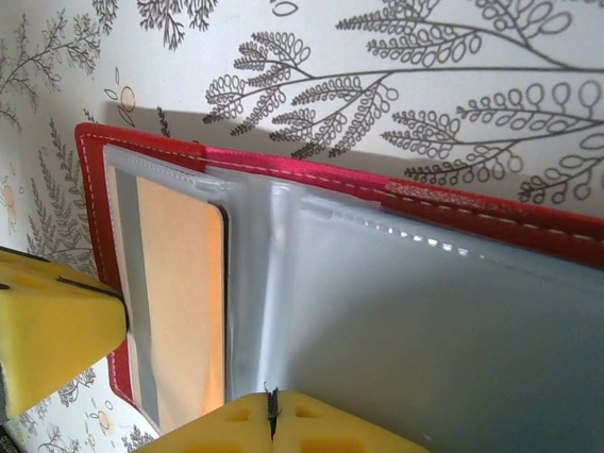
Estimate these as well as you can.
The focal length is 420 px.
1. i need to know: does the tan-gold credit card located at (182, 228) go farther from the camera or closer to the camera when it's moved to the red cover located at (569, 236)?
closer
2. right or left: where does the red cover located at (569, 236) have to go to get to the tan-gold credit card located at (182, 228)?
left
